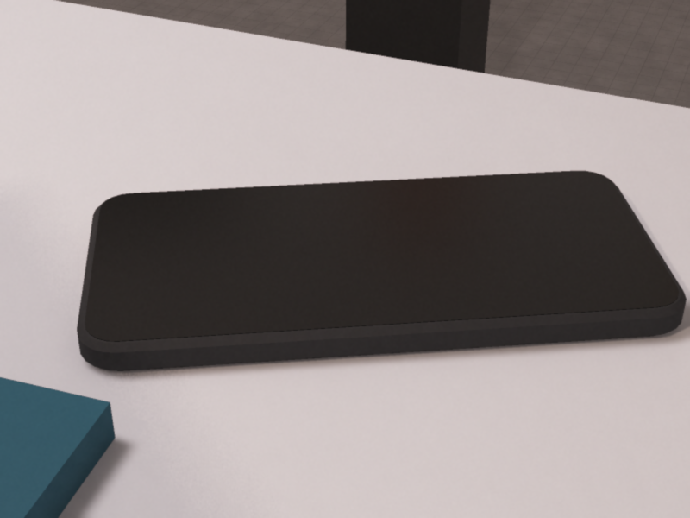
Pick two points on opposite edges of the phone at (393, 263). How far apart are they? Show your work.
Real span ≈ 14.2 cm
Opposite edges: (83, 284), (655, 247)
Apparent span = √((655 − 83)² + (284 − 247)²) = 573 px
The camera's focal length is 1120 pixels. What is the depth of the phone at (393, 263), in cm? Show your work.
Depth = focal length × real span / apparent span = 1120 × 14.2 / 573 = 27.8 cm
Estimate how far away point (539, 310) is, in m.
0.26
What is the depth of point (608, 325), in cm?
26.0
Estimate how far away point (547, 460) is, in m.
0.23
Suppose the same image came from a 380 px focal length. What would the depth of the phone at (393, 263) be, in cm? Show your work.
Depth = focal length × real span / apparent span = 380 × 14.2 / 573 = 9.4 cm
